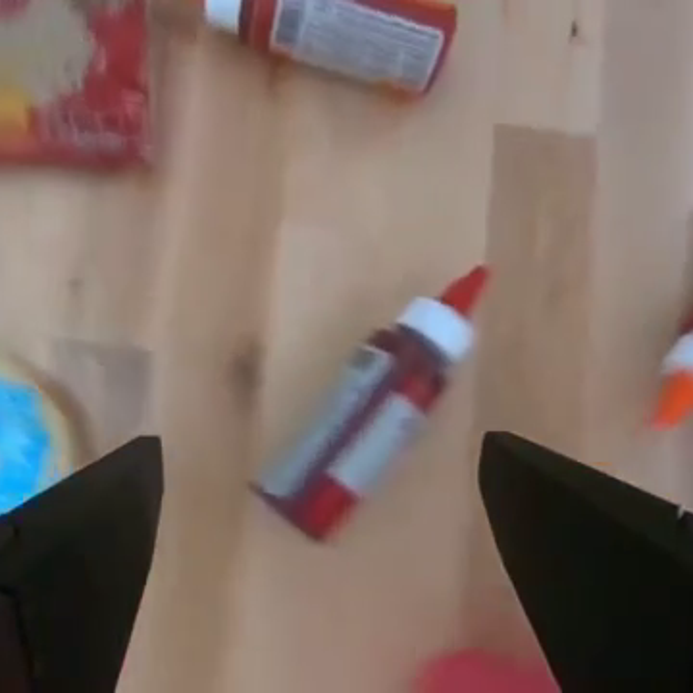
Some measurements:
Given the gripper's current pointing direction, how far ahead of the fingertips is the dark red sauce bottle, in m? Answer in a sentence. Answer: Projected onto the approach axis, the distance from the fingertips to the dark red sauce bottle comes to 0.101m.
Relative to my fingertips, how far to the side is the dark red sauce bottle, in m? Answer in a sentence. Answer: Relative to the jaws, the side-to-side position of the dark red sauce bottle is 0.023m right.
